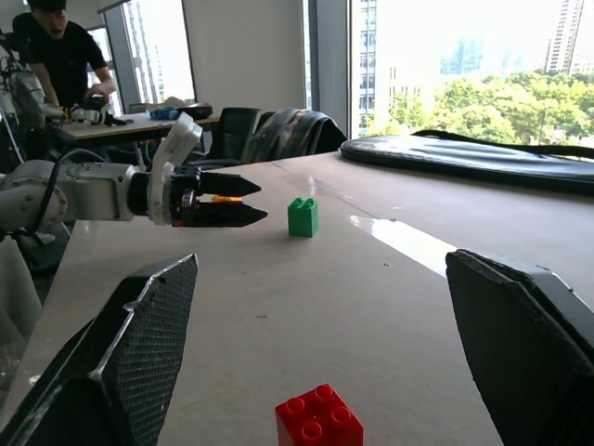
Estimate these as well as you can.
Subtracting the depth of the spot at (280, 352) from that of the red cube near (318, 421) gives -4.0 inches.
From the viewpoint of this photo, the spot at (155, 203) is 15.0 inches away.
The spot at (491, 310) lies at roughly 3.0 inches from the camera.
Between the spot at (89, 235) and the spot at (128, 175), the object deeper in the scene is the spot at (89, 235).
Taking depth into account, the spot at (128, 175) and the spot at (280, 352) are 10.1 inches apart.
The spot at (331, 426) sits 6.4 inches from the camera.
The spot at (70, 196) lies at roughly 14.8 inches from the camera.
